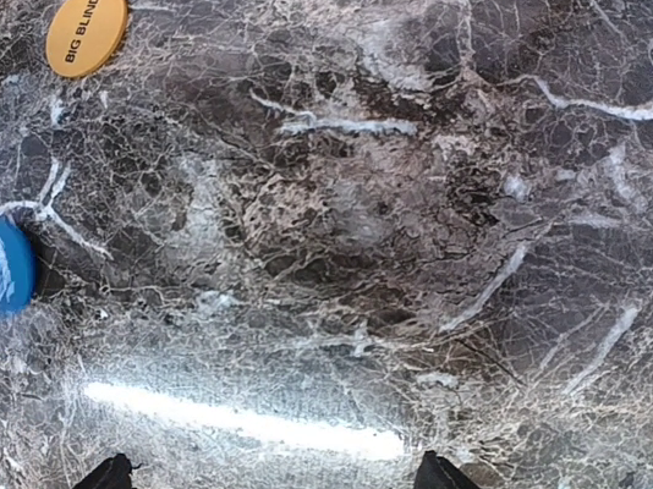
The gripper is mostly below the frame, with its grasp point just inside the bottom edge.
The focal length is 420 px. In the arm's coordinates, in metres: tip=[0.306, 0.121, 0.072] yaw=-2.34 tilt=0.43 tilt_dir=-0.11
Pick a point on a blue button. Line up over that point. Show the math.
Blue button: at (4, 258)
Where the gripper would land: (320, 391)
Offset right in the image ~ -0.150 m
Offset up in the image ~ 0.050 m
Image right, in the arm's axes = (cos(yaw), sin(yaw)) = (cos(-2.34), sin(-2.34)) = (-0.696, -0.718)
Image up, in the arm's axes = (-sin(yaw), cos(yaw)) = (0.718, -0.696)
Move = offset right * image right + offset up * image up = -0.150 * (-0.696, -0.718) + 0.050 * (0.718, -0.696) = (0.140, 0.073) m
New position = tip + move = (0.306, 0.121) + (0.140, 0.073) = (0.446, 0.194) m
Length of the move = sqrt(0.140**2 + 0.073**2) = 0.158 m
Lined up already (within 0.02 m)? 0.158 >= 0.02, so no
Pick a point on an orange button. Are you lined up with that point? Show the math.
Orange button: at (87, 26)
Where the gripper would land: (320, 391)
Offset right in the image ~ -0.104 m
Offset up in the image ~ 0.158 m
Image right, in the arm's axes = (cos(yaw), sin(yaw)) = (cos(-2.34), sin(-2.34)) = (-0.696, -0.718)
Image up, in the arm's axes = (-sin(yaw), cos(yaw)) = (0.718, -0.696)
Move = offset right * image right + offset up * image up = -0.104 * (-0.696, -0.718) + 0.158 * (0.718, -0.696) = (0.186, -0.035) m
New position = tip + move = (0.306, 0.121) + (0.186, -0.035) = (0.492, 0.086) m
Length of the move = sqrt(0.186**2 + (-0.035)**2) = 0.189 m
Lined up (within 0.02 m)? 0.189 >= 0.02, so no
